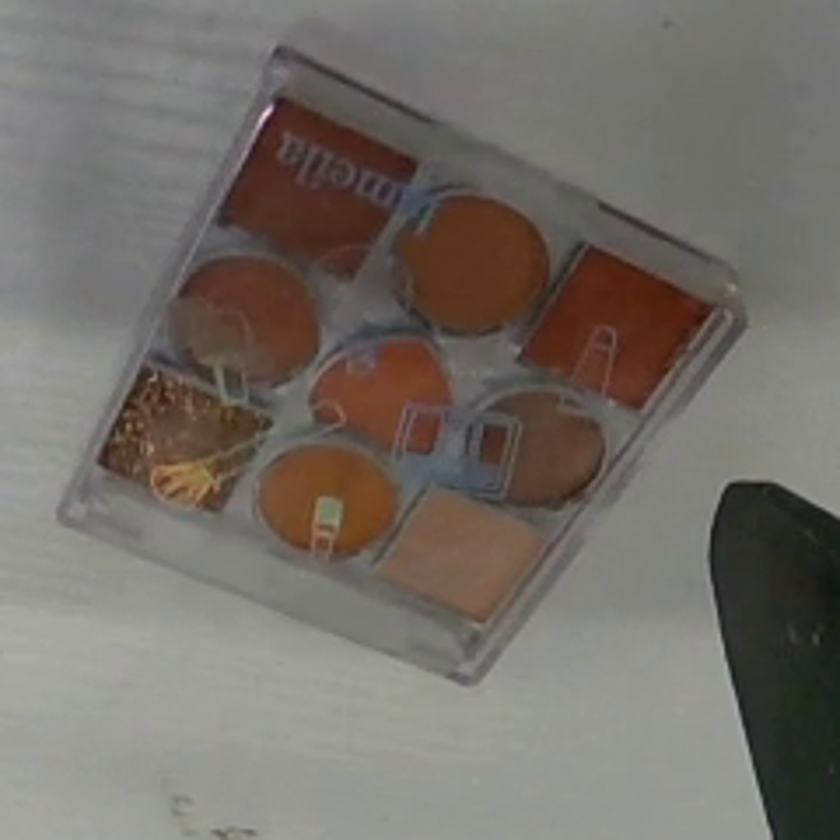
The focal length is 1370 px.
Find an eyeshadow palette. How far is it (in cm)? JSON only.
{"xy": [411, 351], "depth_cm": 17.6}
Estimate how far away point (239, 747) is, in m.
0.218
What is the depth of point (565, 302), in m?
0.172
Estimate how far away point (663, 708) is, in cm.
21.0
